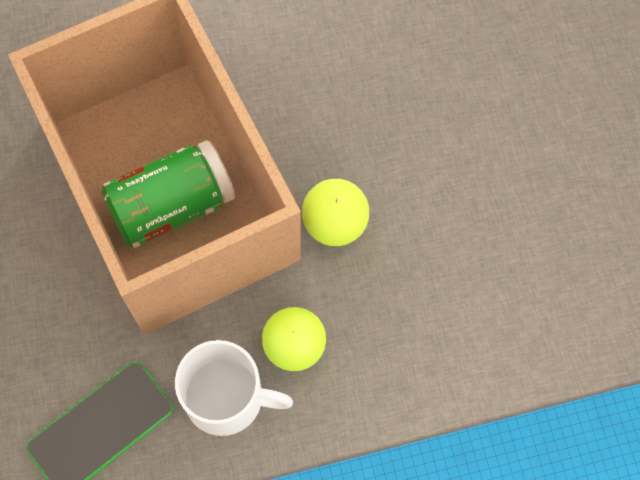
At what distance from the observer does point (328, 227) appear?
1225 mm

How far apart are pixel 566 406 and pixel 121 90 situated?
0.991 meters

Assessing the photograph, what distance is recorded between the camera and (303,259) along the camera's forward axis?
1277mm

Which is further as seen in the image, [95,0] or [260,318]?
[95,0]

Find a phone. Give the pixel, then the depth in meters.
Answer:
(100, 426), 1.204 meters

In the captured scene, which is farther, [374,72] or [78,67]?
[374,72]

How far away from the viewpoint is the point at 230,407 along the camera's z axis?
1.218 meters

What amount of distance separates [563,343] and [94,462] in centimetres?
54.5

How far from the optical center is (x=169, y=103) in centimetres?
133.3

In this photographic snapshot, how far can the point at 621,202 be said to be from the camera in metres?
1.307

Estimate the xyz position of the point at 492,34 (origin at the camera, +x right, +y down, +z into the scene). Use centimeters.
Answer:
(21.8, -26.0, 137.4)

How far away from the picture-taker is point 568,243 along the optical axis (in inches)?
50.77

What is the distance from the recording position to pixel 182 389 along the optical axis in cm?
118.0

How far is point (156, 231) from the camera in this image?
1229 mm

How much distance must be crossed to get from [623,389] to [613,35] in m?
0.752

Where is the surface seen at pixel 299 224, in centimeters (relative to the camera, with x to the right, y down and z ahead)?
(-2.2, -1.6, 115.2)

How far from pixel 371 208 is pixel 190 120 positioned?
24.6 centimetres

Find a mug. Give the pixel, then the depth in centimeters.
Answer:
(223, 388), 122.4 centimeters
